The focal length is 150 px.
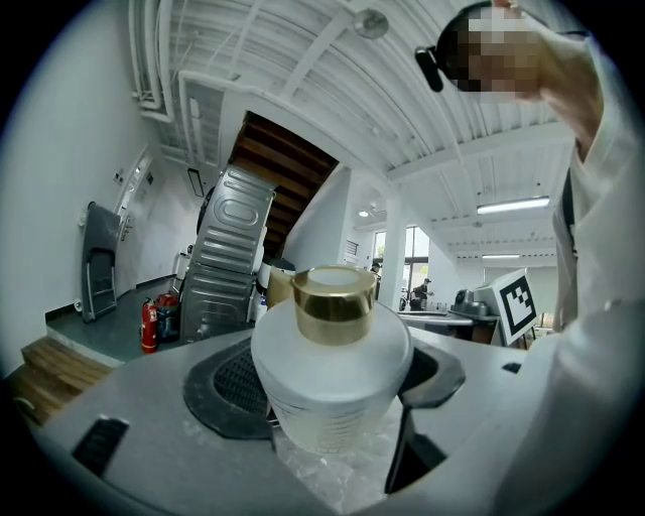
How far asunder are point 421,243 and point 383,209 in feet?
8.479

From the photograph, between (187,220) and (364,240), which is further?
(364,240)

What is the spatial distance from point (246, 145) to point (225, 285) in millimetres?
1577

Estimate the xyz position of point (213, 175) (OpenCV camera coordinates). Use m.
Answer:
(-2.342, -1.693, 2.543)

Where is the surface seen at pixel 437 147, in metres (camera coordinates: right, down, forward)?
(1.312, -1.268, 1.295)

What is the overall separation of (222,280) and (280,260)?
3.109ft

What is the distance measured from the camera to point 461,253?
4576mm

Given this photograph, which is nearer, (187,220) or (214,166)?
(214,166)

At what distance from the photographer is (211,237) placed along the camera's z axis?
96.1cm

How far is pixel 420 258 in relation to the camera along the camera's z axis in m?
6.438

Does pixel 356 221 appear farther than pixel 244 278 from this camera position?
Yes

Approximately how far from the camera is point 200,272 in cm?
91.5

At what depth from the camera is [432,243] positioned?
19.580ft

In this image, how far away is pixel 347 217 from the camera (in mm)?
1692

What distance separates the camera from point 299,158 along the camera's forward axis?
1.745 metres

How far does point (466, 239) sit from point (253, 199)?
16.557ft

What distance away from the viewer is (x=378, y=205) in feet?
19.185
